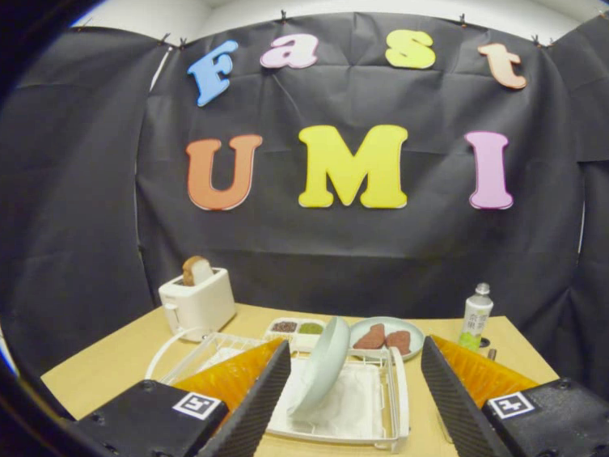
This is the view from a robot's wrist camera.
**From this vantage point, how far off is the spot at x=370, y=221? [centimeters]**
Depth: 79.8 centimeters.

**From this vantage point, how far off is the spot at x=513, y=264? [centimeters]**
Depth: 66.0 centimeters.

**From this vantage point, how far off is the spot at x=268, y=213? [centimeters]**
Depth: 85.9 centimeters.

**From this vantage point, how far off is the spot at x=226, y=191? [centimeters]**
Depth: 86.8 centimeters.

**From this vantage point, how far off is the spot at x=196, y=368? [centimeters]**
Depth: 43.0 centimeters.

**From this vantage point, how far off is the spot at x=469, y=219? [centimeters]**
Depth: 70.5 centimeters.

